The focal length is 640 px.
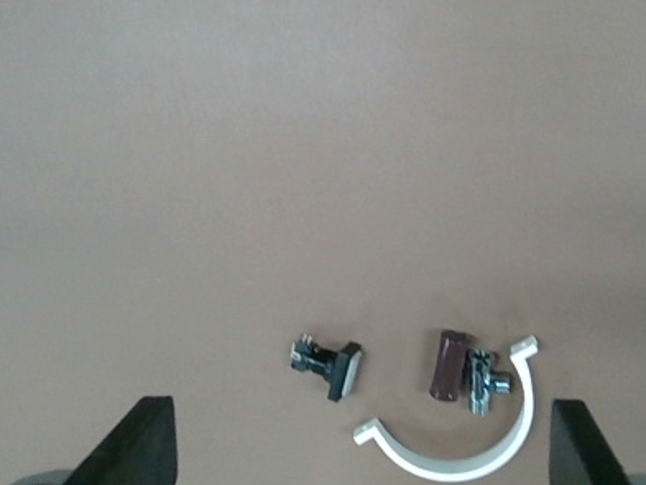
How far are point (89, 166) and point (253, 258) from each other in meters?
0.188

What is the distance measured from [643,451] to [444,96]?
0.387 metres

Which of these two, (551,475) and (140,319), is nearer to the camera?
(551,475)

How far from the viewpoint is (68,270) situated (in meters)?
0.686

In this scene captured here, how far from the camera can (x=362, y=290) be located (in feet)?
2.033

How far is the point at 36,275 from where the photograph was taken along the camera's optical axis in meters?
0.695

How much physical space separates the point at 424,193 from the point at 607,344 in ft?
0.730

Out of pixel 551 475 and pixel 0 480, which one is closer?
pixel 551 475

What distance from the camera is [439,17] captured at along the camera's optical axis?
55.1cm

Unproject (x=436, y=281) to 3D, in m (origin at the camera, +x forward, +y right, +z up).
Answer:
(0.601, 0.108, -0.037)

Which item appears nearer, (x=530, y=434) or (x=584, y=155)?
(x=584, y=155)

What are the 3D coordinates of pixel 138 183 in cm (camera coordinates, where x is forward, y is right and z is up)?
(64.9, -17.9, 5.9)

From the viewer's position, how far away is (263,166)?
61.7cm

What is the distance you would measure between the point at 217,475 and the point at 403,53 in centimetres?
46.8

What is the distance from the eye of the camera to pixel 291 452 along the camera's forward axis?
2.203 feet

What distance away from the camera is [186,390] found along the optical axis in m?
0.684

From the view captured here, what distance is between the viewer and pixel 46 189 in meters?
0.673

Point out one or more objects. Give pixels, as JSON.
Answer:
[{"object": "white curved band", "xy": [470, 471]}]
